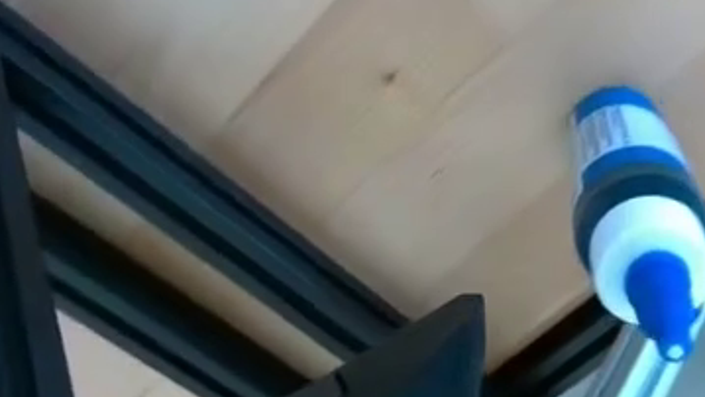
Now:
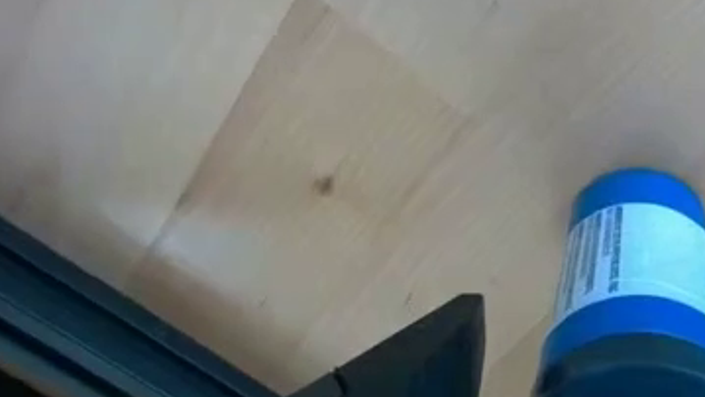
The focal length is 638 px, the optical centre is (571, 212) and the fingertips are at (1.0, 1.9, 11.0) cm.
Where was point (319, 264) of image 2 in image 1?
[371, 140]
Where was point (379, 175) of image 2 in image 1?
[432, 76]
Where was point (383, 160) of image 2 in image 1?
[438, 63]
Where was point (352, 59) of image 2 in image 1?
out of view
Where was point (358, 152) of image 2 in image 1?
[419, 56]
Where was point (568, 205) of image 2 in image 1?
[572, 109]
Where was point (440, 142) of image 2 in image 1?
[485, 54]
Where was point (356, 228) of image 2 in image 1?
[406, 115]
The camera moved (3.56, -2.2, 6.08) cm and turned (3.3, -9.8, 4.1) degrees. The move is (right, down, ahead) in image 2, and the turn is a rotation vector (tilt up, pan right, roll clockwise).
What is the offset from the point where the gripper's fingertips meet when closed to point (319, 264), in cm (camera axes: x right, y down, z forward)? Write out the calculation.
Match in image 1: (371, 140)
Lens distortion: small
Without the rotation = (371, 140) rotated by (-3.3, 9.8, -4.1) degrees = (483, 189)
Shift in x = 483 - 319 = 164 px
Pixels from centre = 483 - 571 = -88 px
Depth = (focal length * move right - pixels from centre * move ahead) / shift = (638 * 3.56 - (-88) * 6.08) / 164 = (2271.28 - (-535.04)) / 164 = 2806.32 / 164 = 17.1 cm
Right of the camera = (x - centre x) * depth / focal length = (319 - 571) * 17.1 / 638 = -6.8 cm
Down from the camera = (y - centre y) * depth / focal length = (264 - 212) * 17.1 / 638 = 1.4 cm
From the fingertips = (right, down, depth) - fingertips = (-6.8, 1.4, 17.1) - (1.0, 1.9, 11.0) = (-7.8, -0.5, 6.1) cm
Between the fingers? no
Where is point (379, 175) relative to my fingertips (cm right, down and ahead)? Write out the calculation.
Match in image 1: (432, 76)
Lens distortion: small
Without the rotation = (432, 76) rotated by (-3.3, 9.8, -4.1) degrees = (536, 123)
Shift in x = 536 - 379 = 157 px
Pixels from centre = 536 - 571 = -35 px
Depth = (focal length * move right - pixels from centre * move ahead) / shift = (638 * 3.56 - (-35) * 6.08) / 157 = (2271.28 - (-212.8)) / 157 = 2484.08 / 157 = 15.8 cm
Right of the camera = (x - centre x) * depth / focal length = (379 - 571) * 15.8 / 638 = -4.8 cm
Down from the camera = (y - centre y) * depth / focal length = (175 - 212) * 15.8 / 638 = -0.9 cm
From the fingertips = (right, down, depth) - fingertips = (-4.8, -0.9, 15.8) - (1.0, 1.9, 11.0) = (-5.8, -2.8, 4.8) cm
Between the fingers? no
